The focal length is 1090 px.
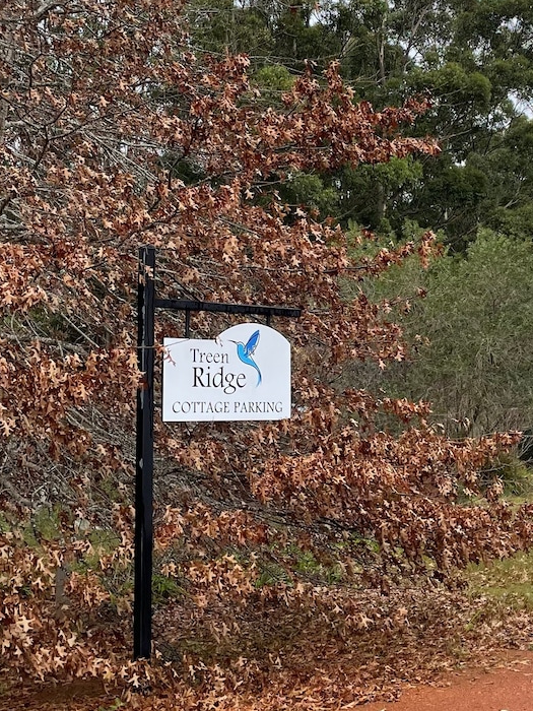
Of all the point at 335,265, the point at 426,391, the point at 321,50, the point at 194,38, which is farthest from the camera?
the point at 321,50

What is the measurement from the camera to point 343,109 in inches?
292

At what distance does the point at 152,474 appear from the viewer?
20.4 ft

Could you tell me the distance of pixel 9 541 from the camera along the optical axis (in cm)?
620

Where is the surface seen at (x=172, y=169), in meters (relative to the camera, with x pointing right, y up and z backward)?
(-0.70, 1.41, -8.27)

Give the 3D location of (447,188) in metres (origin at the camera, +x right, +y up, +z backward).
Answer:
(5.02, 4.66, -29.83)

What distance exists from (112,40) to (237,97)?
938 mm

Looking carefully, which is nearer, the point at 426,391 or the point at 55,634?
the point at 55,634

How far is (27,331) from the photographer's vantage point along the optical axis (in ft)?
22.5

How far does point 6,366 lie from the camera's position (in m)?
5.33

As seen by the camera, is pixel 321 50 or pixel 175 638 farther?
pixel 321 50

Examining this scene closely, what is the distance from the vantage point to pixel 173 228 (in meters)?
6.62

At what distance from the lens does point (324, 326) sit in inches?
282

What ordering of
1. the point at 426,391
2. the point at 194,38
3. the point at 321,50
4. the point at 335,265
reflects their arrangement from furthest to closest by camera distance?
the point at 321,50 > the point at 426,391 > the point at 194,38 > the point at 335,265

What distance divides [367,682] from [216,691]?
90 centimetres

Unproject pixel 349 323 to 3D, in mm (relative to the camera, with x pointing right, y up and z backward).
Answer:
(552, 215, -7202)

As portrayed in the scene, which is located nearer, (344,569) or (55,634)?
(55,634)

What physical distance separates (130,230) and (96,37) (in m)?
2.00

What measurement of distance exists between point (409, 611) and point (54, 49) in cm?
470

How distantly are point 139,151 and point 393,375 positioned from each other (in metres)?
10.6

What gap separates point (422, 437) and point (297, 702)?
1651mm

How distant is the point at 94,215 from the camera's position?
6.44 metres

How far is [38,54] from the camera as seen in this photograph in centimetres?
706
